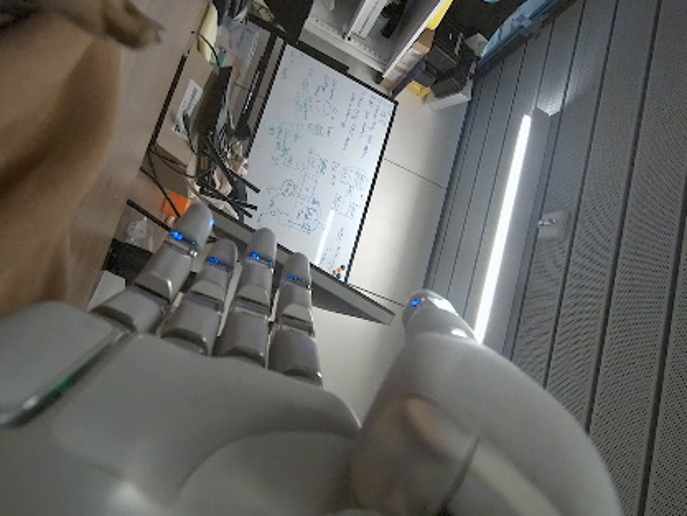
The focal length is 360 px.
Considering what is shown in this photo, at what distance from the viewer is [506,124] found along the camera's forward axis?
2389 mm

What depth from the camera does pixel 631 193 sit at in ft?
5.07

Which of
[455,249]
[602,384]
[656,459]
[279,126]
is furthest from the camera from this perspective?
[455,249]

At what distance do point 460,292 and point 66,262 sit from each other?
7.259 feet

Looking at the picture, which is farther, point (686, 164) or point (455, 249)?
point (455, 249)

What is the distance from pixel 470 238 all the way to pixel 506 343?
2.266 ft

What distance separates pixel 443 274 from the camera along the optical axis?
241.1cm

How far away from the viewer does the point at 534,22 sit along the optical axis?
2420 mm

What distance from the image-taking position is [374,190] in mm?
2481

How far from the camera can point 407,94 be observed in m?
2.65

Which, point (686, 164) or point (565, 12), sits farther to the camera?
point (565, 12)

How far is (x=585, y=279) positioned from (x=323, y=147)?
1413 mm

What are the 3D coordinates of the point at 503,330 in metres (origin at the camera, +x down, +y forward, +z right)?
(0.327, 1.828, 0.762)

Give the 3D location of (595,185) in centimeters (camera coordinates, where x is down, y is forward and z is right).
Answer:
(-28.8, 169.5, 108.4)

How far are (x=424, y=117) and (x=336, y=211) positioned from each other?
1055mm

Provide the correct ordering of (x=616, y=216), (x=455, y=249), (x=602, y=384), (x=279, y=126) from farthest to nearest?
1. (x=455, y=249)
2. (x=279, y=126)
3. (x=616, y=216)
4. (x=602, y=384)

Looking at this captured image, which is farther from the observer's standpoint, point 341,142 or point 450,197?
point 450,197

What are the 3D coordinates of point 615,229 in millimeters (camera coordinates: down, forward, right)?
(-100, 1554, 1071)

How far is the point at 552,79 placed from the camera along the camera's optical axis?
216.0cm

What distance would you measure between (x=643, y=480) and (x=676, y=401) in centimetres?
24.9

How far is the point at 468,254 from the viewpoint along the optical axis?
2.27m

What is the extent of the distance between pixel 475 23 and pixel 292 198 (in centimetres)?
148.5

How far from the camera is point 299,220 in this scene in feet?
6.72
